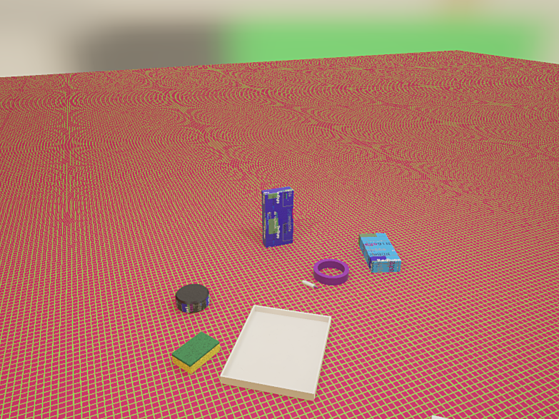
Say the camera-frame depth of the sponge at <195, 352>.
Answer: 964 mm
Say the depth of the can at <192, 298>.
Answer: 1120 mm
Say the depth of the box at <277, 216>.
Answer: 1379 mm
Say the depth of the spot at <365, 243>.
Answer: 1362 mm
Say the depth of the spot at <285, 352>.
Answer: 993 mm
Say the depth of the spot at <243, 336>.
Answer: 1040 mm
